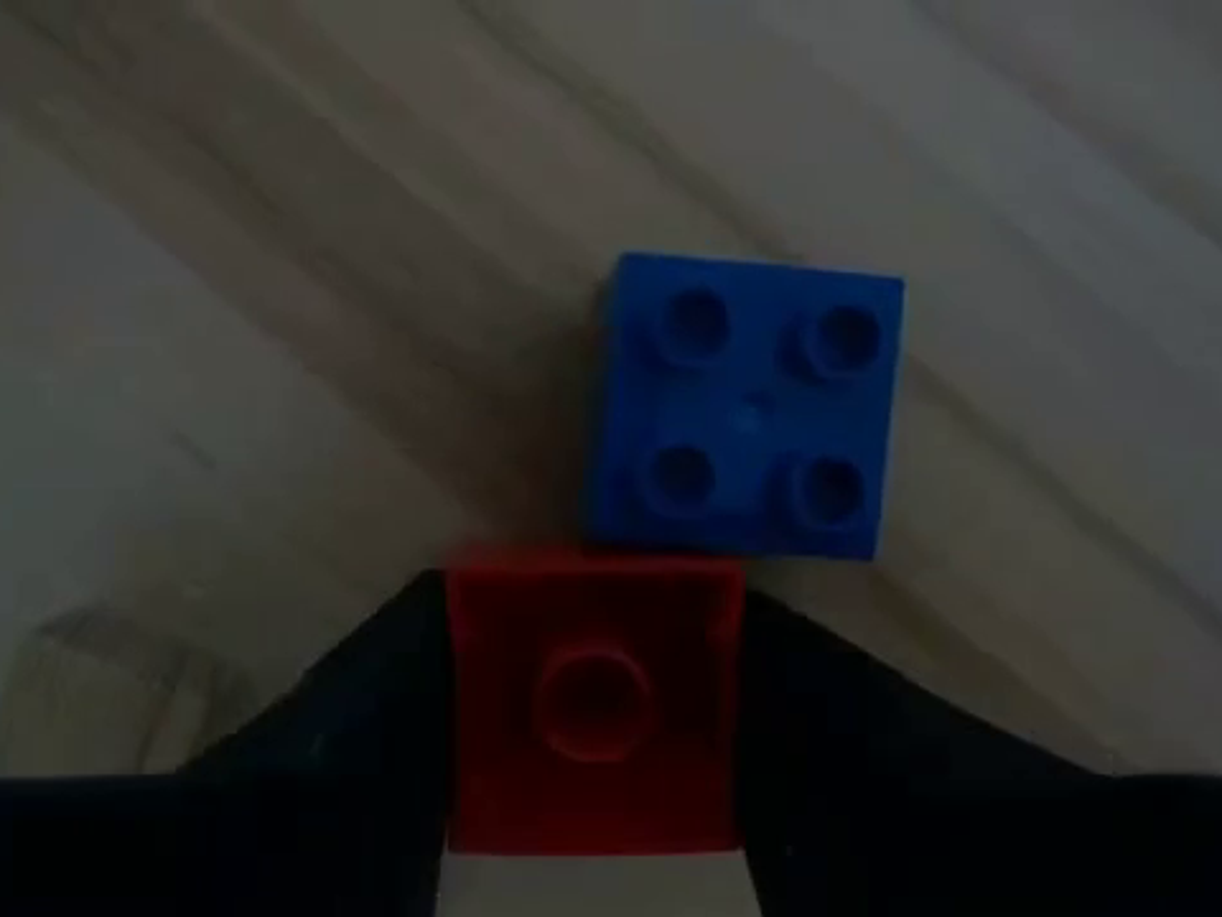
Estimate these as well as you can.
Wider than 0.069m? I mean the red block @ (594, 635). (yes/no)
No
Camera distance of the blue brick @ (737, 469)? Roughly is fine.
0.09m
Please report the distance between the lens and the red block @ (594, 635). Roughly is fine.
0.09m
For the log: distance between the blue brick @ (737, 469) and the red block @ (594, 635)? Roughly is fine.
0.02m
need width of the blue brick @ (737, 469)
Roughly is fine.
0.03m
